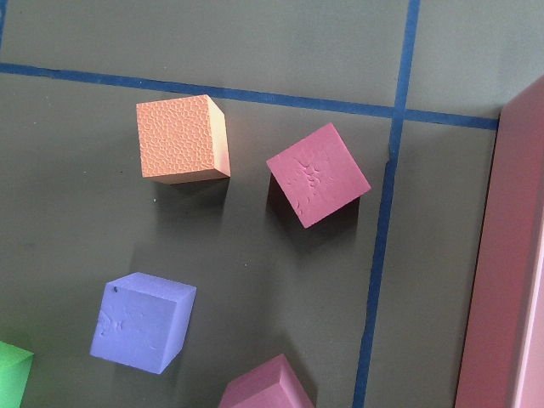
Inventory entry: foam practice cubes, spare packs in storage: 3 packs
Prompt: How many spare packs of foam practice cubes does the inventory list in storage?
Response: 3 packs

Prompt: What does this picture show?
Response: Several colored blocks, including orange, pink, purple and green ones, sit on a gray surface marked with blue lines, with a large pink object at the right edge.

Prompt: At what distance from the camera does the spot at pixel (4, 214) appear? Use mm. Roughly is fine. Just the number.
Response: 386

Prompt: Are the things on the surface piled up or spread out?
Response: They are spread out.

